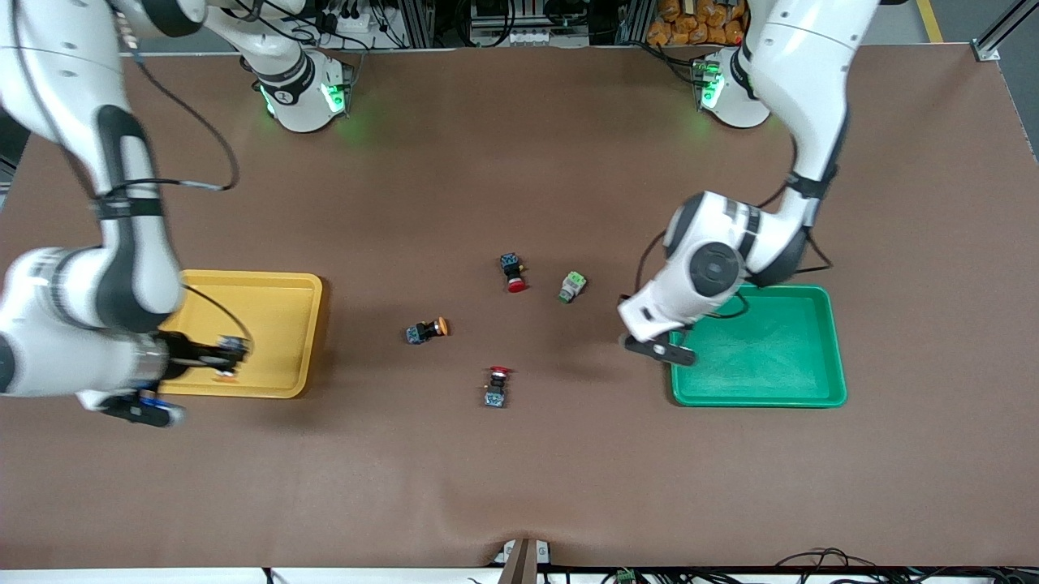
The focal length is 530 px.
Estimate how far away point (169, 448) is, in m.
1.03
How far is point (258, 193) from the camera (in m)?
1.23
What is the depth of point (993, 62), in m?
1.33
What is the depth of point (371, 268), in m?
1.16
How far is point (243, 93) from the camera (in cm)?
132.3
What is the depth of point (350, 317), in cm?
112.0
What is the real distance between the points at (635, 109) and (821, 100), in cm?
70.2
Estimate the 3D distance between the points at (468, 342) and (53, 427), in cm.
83.5
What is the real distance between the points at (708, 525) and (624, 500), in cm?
15.4
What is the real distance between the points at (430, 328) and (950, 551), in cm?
103.2
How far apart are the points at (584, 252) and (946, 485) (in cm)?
80.5
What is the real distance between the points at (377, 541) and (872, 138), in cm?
139.6
